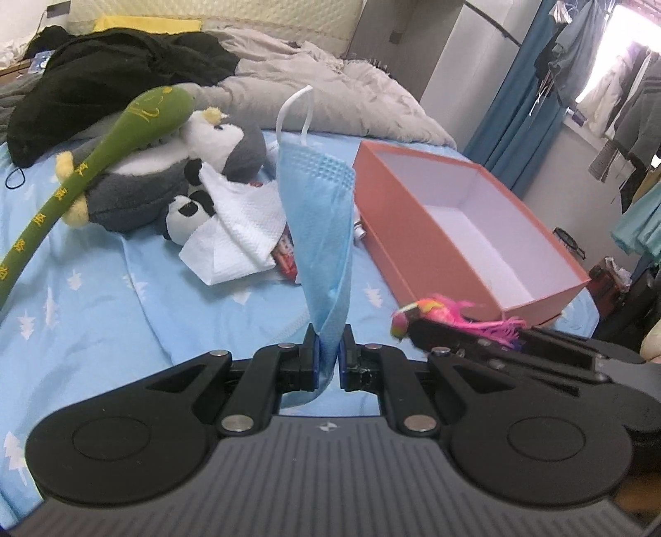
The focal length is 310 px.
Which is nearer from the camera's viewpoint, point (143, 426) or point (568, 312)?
point (143, 426)

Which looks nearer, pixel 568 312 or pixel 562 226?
pixel 568 312

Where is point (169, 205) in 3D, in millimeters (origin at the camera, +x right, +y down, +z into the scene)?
(-176, -59, 305)

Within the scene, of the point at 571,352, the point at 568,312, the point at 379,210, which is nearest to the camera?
the point at 571,352

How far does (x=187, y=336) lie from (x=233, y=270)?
0.274 ft

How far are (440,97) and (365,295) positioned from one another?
6.436 ft

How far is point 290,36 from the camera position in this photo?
59.64 inches

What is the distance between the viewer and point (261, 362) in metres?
0.092

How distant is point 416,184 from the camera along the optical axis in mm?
557

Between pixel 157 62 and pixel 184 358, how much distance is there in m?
0.581

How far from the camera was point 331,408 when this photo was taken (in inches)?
10.21

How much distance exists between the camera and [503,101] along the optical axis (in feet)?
6.310

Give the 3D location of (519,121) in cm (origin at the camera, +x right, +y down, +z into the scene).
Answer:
(143.4, -104.1, 183.9)

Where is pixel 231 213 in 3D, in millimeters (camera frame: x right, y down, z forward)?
(-108, -51, 328)

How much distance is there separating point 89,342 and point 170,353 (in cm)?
8.9

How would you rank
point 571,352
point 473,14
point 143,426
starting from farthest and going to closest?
point 473,14, point 571,352, point 143,426

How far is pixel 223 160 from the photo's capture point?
1.251 feet

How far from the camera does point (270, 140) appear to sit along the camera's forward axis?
606 millimetres

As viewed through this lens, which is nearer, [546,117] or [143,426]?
[143,426]

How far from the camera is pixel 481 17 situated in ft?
4.433

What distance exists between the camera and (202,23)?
1.229 meters

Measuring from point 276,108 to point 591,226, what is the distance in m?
2.219

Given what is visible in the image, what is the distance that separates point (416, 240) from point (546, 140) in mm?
2197
